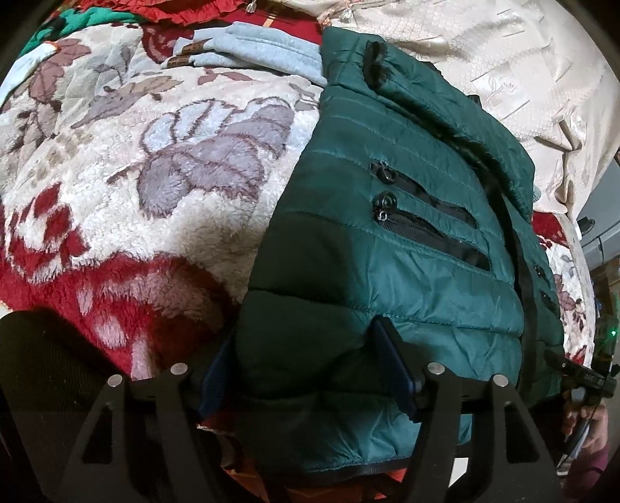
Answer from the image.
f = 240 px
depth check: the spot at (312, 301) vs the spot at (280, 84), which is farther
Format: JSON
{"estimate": "spot at (280, 84)"}

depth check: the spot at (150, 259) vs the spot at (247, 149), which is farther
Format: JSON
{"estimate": "spot at (247, 149)"}

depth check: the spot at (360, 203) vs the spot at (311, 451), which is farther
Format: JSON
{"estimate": "spot at (360, 203)"}

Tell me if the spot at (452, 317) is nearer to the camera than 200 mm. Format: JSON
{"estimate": true}

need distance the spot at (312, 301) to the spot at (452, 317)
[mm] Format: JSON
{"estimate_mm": 84}

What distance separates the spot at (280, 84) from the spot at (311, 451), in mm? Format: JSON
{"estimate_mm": 297}

